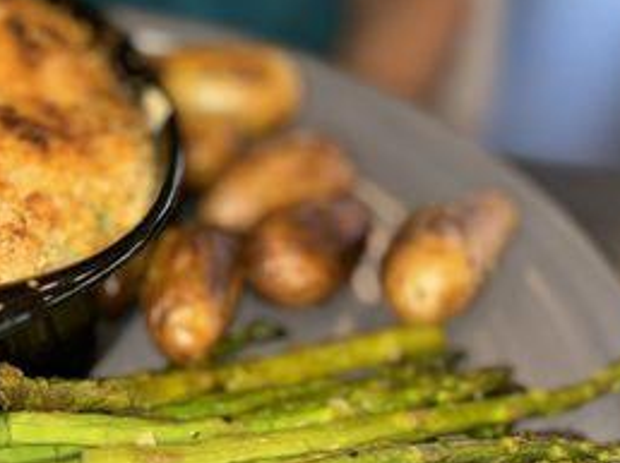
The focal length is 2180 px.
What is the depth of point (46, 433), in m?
0.52
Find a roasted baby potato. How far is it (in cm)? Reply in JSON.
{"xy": [277, 181], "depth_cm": 65.6}
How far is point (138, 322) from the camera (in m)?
0.63
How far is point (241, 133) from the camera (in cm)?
68.6
